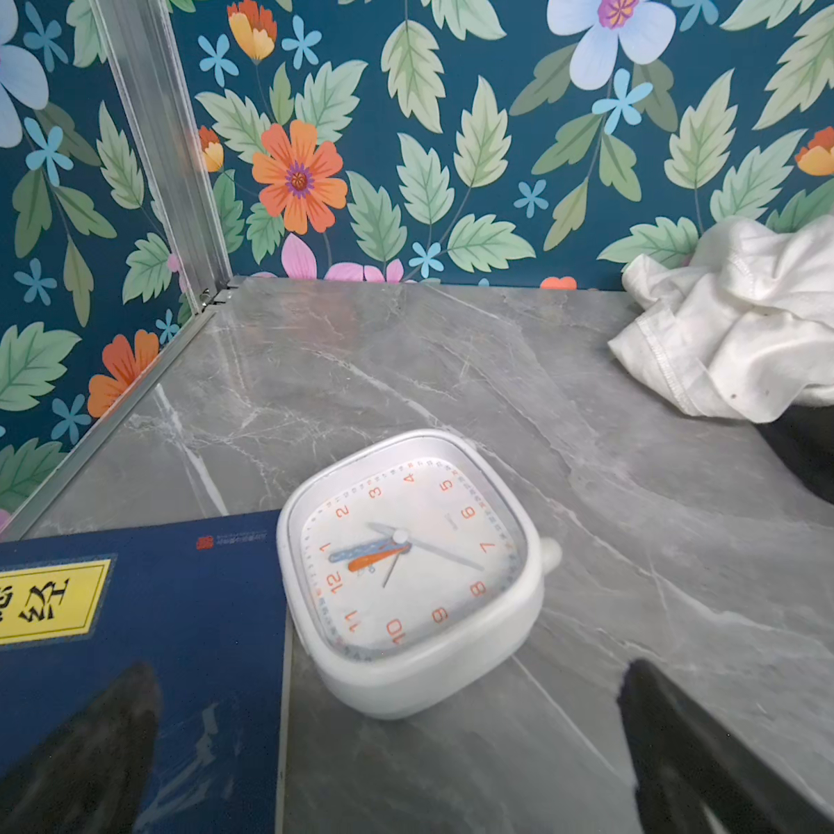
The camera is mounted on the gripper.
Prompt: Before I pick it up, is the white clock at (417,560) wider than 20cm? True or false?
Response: False.

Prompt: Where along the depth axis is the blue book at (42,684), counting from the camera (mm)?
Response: 169mm.

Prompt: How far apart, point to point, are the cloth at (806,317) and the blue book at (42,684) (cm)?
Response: 39.4cm.

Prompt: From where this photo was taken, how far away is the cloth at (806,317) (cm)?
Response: 25.6cm.

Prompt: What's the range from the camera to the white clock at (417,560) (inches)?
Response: 6.8in.

